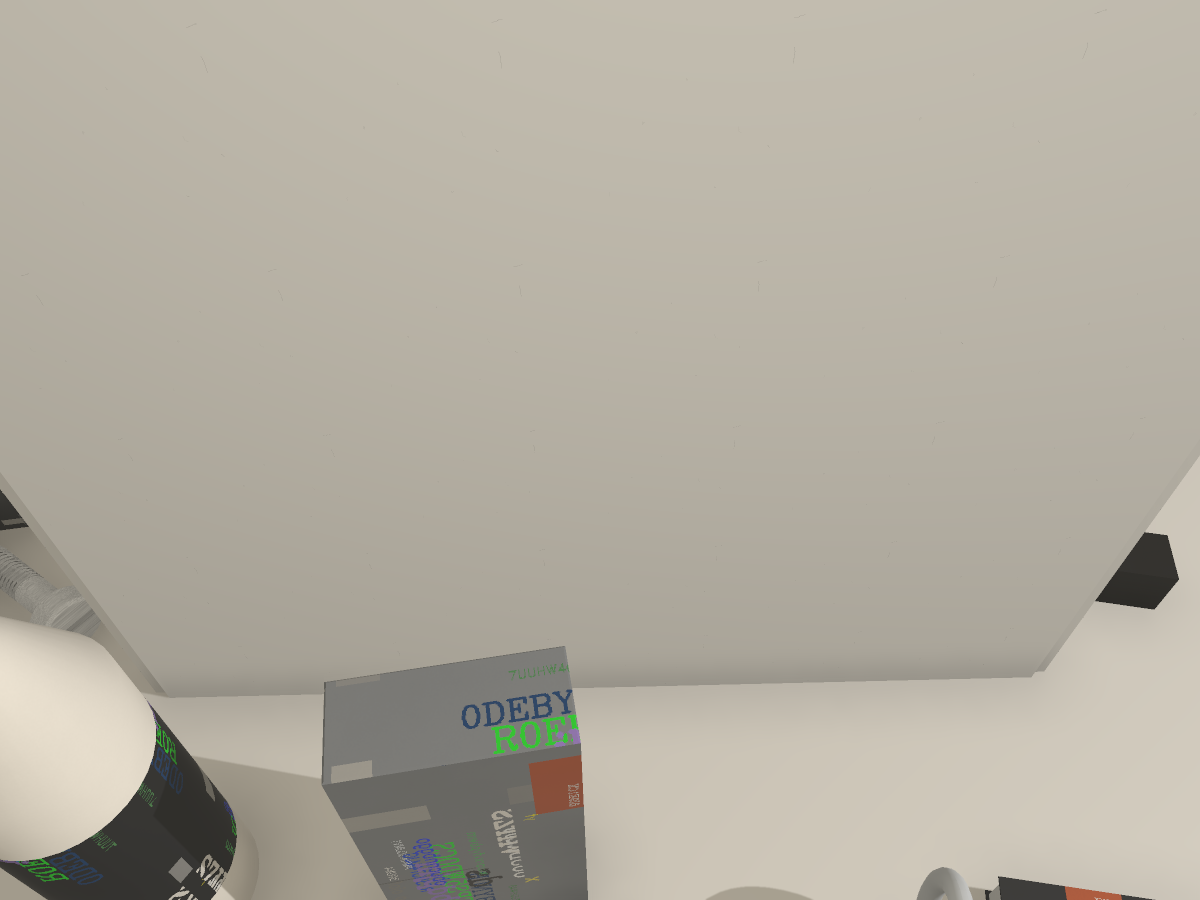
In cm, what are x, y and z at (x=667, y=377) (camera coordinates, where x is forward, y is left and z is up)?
(36.6, -2.6, 2.8)

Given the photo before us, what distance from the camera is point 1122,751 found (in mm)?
529

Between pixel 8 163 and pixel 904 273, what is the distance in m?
0.292

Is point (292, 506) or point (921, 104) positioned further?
point (292, 506)

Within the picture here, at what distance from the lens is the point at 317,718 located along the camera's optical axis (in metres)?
0.545

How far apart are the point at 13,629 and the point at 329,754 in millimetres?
115

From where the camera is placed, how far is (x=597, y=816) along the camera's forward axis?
50.7 cm

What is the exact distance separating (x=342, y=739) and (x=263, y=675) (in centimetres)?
22.4

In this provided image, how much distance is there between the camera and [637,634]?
512mm

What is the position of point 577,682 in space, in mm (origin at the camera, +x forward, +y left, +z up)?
(551, 13, -135)

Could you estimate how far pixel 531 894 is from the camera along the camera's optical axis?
454mm

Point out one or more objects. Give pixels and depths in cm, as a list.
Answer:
- box (462,778): 34.2 cm

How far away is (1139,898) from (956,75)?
40.4 centimetres

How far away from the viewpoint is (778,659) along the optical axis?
536 mm

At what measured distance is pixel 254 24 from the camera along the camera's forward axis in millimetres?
260

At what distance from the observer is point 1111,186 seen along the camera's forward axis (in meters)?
0.306

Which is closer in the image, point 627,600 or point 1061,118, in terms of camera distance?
point 1061,118
